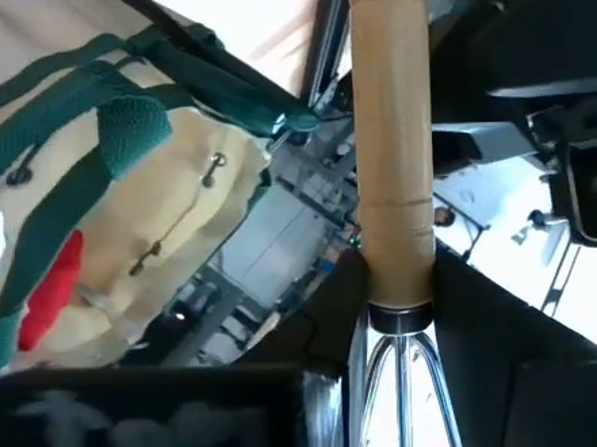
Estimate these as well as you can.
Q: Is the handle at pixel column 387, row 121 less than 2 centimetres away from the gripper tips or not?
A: nope
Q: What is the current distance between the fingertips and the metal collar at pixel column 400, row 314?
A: 1.2 centimetres
